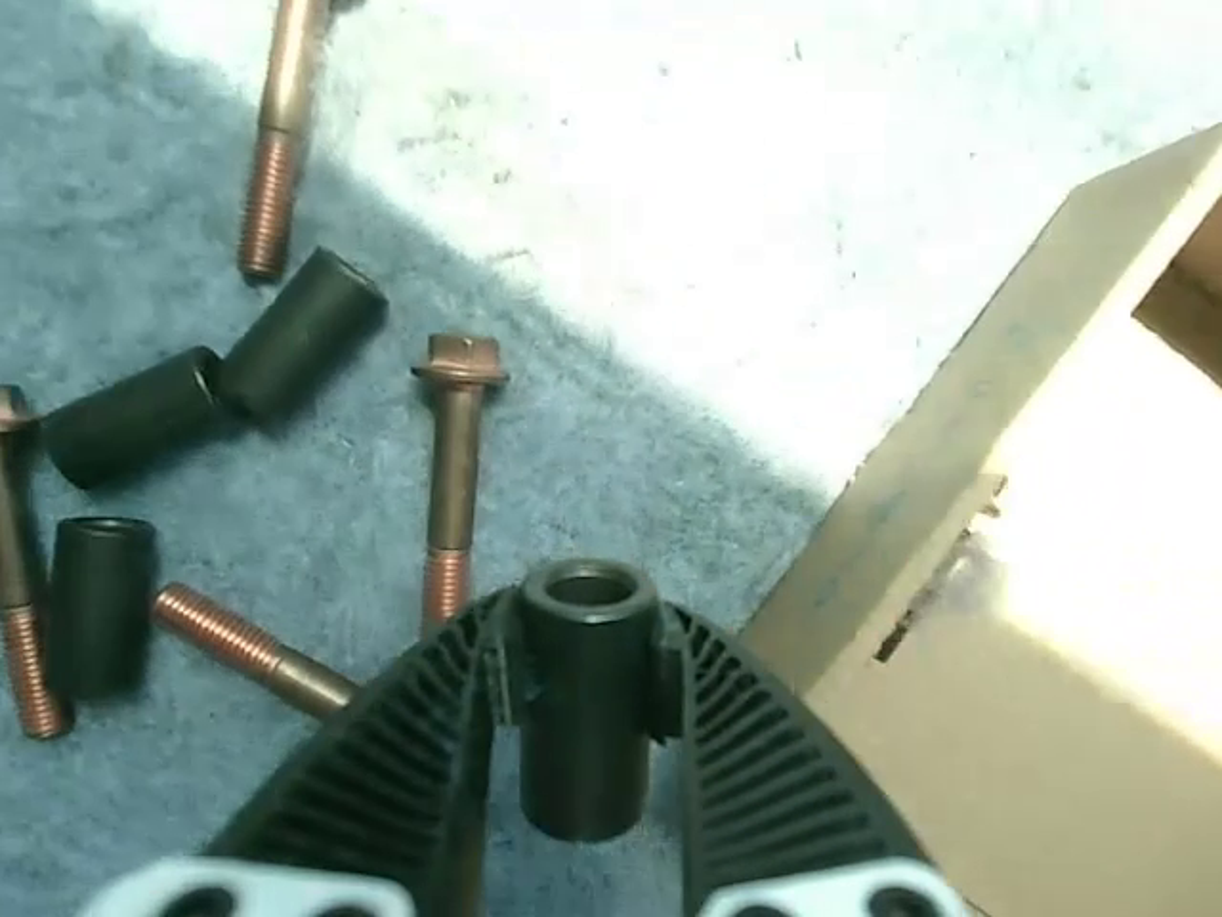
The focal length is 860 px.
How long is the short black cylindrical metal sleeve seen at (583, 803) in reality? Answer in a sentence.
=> The estimate for the length of the short black cylindrical metal sleeve seen at (583, 803) is 3.9 cm.
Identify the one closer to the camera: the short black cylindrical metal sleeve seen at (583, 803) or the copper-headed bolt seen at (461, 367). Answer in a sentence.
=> For the short black cylindrical metal sleeve seen at (583, 803) versus the copper-headed bolt seen at (461, 367), closer to the camera is the short black cylindrical metal sleeve.
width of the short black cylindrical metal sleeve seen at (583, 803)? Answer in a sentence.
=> Measured across, the short black cylindrical metal sleeve seen at (583, 803) comes to 1.7 cm.
